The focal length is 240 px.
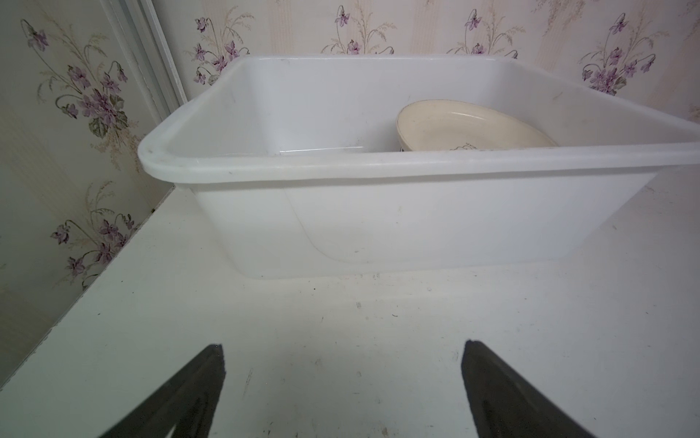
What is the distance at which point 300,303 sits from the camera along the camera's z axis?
23.9cm

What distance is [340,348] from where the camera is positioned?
0.21 meters

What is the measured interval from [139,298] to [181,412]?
0.762 ft

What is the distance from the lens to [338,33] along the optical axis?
0.40 m

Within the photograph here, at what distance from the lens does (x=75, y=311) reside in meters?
0.23

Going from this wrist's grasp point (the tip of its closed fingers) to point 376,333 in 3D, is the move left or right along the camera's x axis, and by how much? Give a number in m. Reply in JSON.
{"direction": "right", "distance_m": 0.028}

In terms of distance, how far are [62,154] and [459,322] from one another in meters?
0.46

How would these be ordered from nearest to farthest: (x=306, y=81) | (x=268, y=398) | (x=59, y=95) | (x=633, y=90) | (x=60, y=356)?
(x=268, y=398), (x=60, y=356), (x=59, y=95), (x=306, y=81), (x=633, y=90)

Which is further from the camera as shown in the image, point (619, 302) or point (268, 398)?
point (619, 302)

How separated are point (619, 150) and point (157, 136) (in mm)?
307

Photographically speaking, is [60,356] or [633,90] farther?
[633,90]

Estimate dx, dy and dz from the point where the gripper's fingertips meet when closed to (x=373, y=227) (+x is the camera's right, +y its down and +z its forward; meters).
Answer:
(0.022, -0.042, 0.100)

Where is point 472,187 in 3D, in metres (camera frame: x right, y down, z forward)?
(0.088, -0.019, 0.171)

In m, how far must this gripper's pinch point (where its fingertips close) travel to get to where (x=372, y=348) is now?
0.13

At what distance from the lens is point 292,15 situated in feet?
1.28

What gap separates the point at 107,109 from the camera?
0.33 meters

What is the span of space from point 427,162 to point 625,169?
0.495 feet

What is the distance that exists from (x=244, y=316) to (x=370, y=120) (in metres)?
0.34

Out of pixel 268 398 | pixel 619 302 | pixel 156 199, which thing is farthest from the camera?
pixel 156 199

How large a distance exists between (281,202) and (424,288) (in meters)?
0.17

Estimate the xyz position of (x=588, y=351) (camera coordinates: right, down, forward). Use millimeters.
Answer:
(210, 109, 211)

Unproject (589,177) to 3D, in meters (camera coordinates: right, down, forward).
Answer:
(0.174, -0.026, 0.175)

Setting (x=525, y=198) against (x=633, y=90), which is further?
(x=633, y=90)

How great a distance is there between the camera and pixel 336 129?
0.43m

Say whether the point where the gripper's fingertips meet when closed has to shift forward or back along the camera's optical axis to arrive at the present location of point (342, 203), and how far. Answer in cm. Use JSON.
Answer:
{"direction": "forward", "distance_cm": 7.8}

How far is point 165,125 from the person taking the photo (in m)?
0.18

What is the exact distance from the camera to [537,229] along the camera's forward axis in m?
0.22
